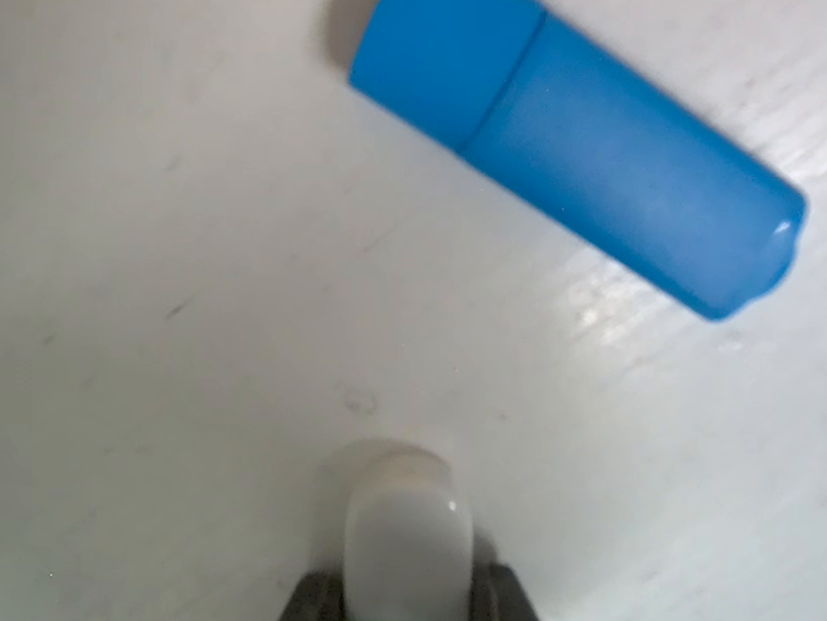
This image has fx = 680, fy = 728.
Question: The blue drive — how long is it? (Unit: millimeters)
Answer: about 49 millimeters

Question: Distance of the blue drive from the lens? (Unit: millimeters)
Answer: about 65 millimeters

